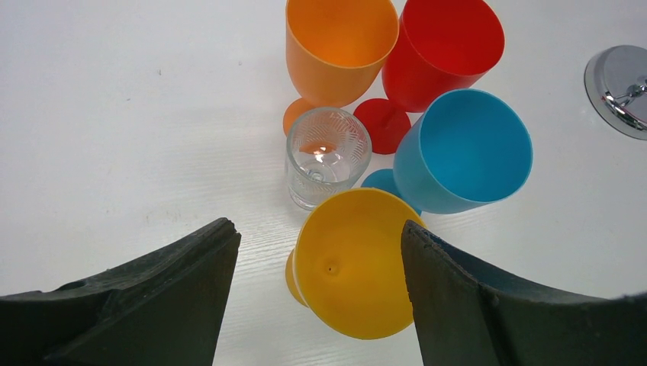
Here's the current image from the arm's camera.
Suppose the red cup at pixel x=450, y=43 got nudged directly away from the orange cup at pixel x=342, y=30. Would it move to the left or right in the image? right
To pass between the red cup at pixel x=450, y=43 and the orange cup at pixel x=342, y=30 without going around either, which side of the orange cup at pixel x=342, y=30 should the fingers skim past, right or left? right
